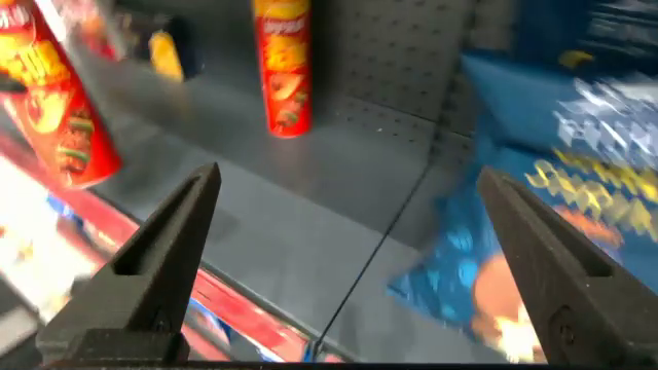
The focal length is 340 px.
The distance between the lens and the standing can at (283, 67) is 17 inches.
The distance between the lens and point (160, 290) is 3 inches.
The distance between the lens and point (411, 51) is 15 inches.
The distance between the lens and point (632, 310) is 3 inches.
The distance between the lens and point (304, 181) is 16 inches.
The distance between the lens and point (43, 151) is 13 inches.
